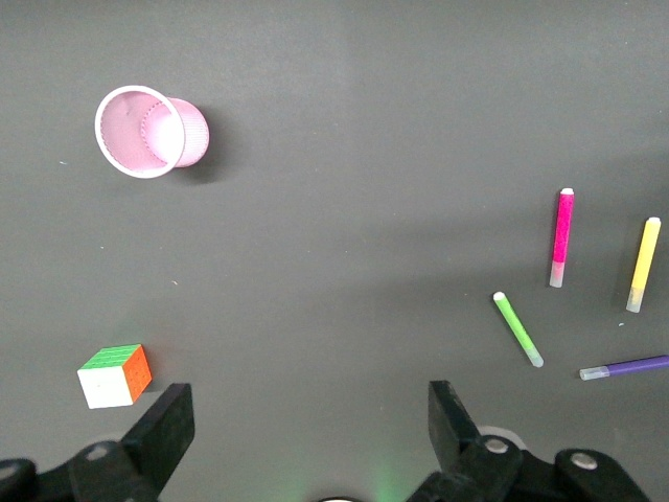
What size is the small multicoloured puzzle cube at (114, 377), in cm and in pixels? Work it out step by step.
True size ≈ 8.4 cm
Edges: (106, 348), (123, 404)
Size in the image = √((123 − 106)² + (404 − 348)²) = 59 px
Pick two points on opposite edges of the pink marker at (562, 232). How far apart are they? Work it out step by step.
True size ≈ 13.4 cm
Edges: (555, 287), (568, 188)
Size in the image = √((568 − 555)² + (287 − 188)²) = 100 px
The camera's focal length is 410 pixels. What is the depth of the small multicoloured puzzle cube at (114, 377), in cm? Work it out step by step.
Distance = focal length × true size / size in the image = 410 × 8.4 / 59 = 58.4 cm
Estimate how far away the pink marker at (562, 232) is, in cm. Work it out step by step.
Distance = focal length × true size / size in the image = 410 × 13.4 / 100 = 54.9 cm
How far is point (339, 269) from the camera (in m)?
0.551
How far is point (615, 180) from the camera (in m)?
0.515
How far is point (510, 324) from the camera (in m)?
0.567
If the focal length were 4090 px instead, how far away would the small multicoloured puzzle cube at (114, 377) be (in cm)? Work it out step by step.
Distance = focal length × true size / size in the image = 4090 × 8.4 / 59 = 582.3 cm
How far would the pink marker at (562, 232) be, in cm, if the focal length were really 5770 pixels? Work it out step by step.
Distance = focal length × true size / size in the image = 5770 × 13.4 / 100 = 773.2 cm
